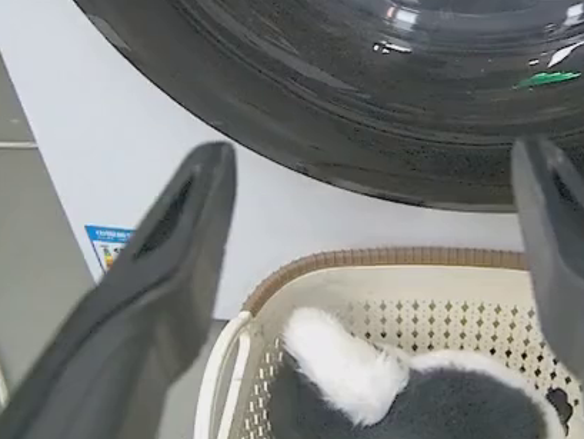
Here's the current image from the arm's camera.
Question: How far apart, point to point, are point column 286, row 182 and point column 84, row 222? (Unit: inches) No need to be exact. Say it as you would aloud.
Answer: Seven inches.

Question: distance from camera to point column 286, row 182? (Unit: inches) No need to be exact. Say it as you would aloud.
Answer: Twenty inches.

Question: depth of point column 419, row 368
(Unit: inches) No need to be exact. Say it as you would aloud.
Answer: Twenty inches.

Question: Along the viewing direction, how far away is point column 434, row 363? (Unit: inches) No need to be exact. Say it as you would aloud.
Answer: Twenty inches.

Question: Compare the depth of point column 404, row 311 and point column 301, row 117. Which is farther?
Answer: Point column 404, row 311.

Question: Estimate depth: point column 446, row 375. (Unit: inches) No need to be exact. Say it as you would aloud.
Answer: Nineteen inches.

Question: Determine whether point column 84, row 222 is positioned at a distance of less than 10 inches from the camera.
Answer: No.

